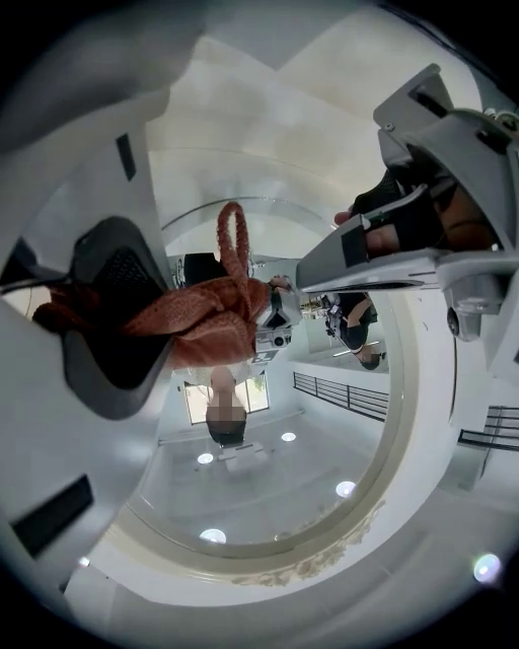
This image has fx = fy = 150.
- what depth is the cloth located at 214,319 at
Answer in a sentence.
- The distance between the lens and the cloth located at 214,319 is 9.4 cm.
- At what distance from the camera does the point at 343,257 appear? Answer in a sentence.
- Seen from the camera, the point at 343,257 lies at a depth of 7.1 cm.
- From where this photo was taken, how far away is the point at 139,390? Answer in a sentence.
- The distance from the camera to the point at 139,390 is 4.9 cm.
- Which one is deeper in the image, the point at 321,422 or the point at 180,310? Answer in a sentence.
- Ranking the point at 180,310 and the point at 321,422 by depth, the farther comes out as the point at 321,422.
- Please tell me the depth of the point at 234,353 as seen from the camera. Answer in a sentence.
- Judging by eye, the point at 234,353 is 11.3 cm from the camera.
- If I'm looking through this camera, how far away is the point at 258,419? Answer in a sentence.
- The z-distance from the camera to the point at 258,419 is 585.2 cm.
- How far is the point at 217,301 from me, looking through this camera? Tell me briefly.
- The point at 217,301 is at a depth of 9.4 cm.
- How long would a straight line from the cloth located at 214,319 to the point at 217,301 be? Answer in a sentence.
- The 3D distance between the cloth located at 214,319 and the point at 217,301 comes to 1.2 cm.
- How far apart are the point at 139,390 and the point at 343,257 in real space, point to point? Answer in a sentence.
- A string stretched from the point at 139,390 to the point at 343,257 would measure 11.3 cm.
